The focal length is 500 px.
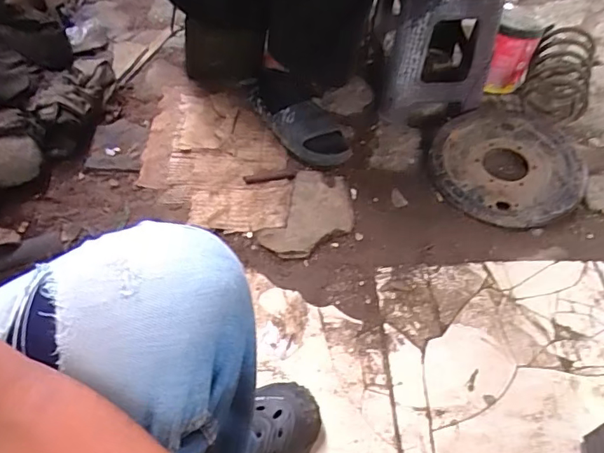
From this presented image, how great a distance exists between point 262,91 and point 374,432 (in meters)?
0.754

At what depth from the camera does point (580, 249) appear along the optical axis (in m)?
0.914

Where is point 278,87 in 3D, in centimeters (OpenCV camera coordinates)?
(-5.2, -30.5, 109.9)

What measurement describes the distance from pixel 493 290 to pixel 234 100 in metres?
0.669

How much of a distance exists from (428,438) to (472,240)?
1.247 ft

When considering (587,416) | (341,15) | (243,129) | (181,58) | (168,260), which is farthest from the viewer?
(181,58)

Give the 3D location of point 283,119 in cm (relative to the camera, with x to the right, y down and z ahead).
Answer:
(-3.8, -22.0, 102.7)

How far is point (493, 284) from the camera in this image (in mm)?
862

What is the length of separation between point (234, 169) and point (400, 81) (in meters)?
0.388

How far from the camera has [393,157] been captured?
1.056m

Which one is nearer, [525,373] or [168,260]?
[168,260]

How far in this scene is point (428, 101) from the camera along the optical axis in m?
1.105

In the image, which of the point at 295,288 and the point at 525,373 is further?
the point at 295,288

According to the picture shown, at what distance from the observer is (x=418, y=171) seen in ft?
3.351

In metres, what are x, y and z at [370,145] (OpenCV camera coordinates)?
(0.147, -0.175, 1.082)

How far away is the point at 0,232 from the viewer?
850mm

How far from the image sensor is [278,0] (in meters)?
0.819

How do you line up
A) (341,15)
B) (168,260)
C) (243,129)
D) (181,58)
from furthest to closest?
(181,58)
(243,129)
(341,15)
(168,260)

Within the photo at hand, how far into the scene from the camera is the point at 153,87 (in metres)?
1.136

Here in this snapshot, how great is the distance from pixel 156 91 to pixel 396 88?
53.4 cm

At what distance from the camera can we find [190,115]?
109.1 cm

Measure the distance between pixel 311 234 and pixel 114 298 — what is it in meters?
0.639

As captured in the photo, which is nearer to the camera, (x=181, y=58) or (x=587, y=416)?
(x=587, y=416)
